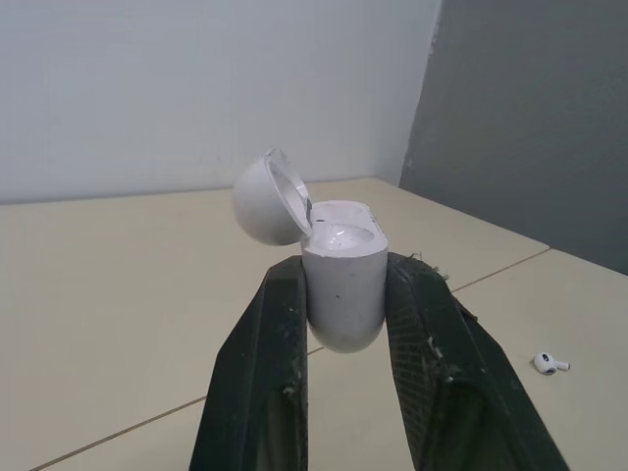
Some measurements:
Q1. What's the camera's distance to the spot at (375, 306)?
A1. Somewhere near 0.085 meters.

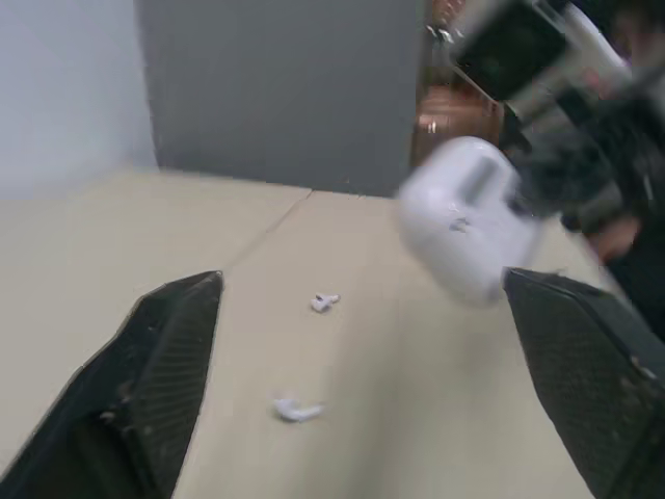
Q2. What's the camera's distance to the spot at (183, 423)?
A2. Somewhere near 0.072 meters.

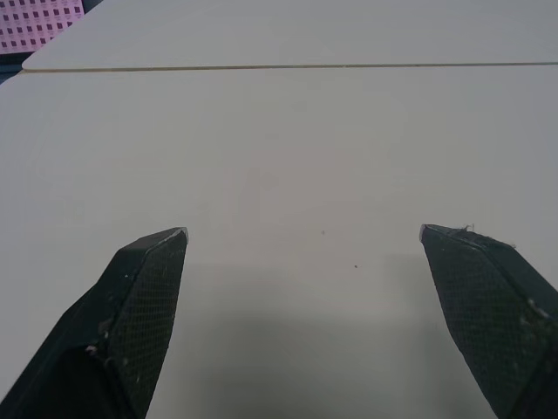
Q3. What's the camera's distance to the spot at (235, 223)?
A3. Somewhere near 0.139 meters.

